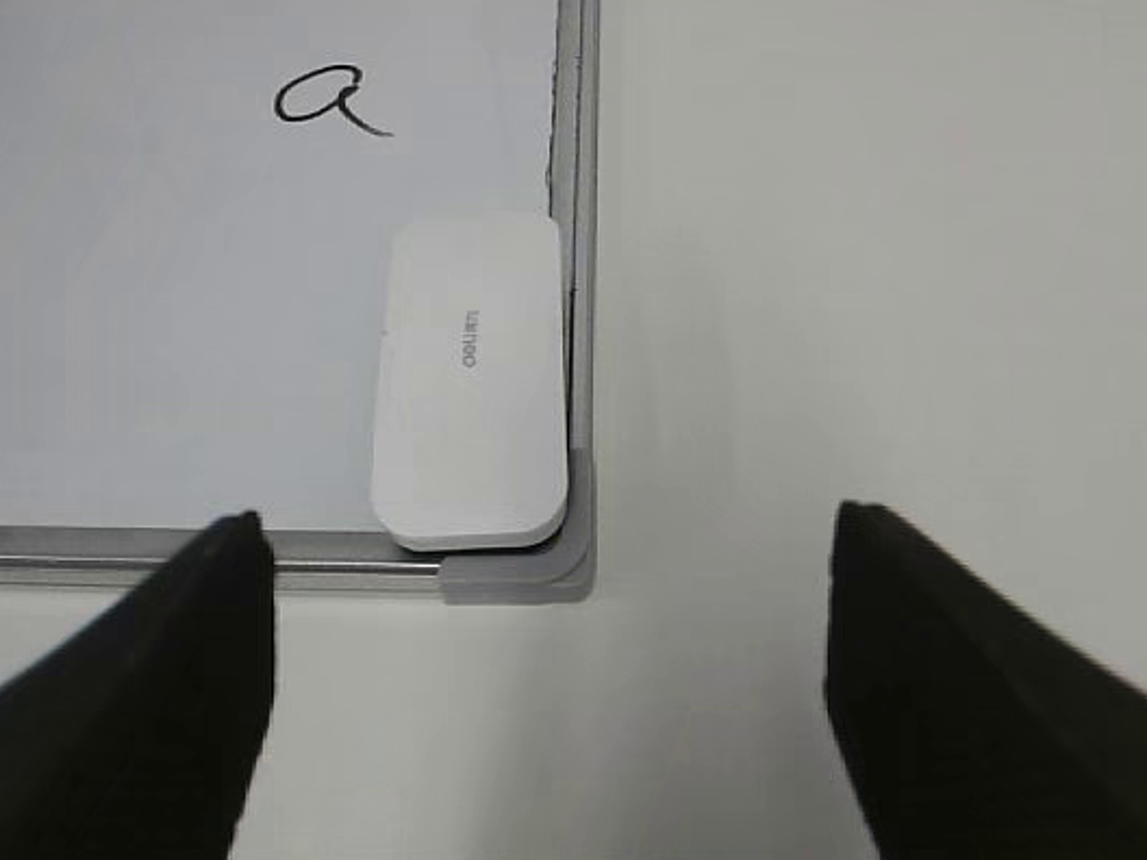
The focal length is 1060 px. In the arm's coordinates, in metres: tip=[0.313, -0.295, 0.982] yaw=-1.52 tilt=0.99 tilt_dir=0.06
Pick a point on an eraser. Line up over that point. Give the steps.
Eraser: pixel (476, 376)
Going straight down, the gripper lands at: (553, 852)
Error right in the picture ≈ -0.022 m
Error up in the picture ≈ 0.136 m
Picture right, in the arm's axes = (cos(yaw), sin(yaw)) = (cos(-1.52), sin(-1.52)) = (0.051, -0.999)
Picture up, in the arm's axes = (-sin(yaw), cos(yaw)) = (0.999, 0.051)
Move = error right × picture right + error up × picture up = -0.022 × (0.051, -0.999) + 0.136 × (0.999, 0.051) = (0.135, 0.029) m
New position = tip + move = (0.313, -0.295) + (0.135, 0.029) = (0.448, -0.266) m
Length of the move = √(0.135² + 0.029²) = 0.138 m
Already lined up (within 0.02 m)? 0.138 ≥ 0.02, so no
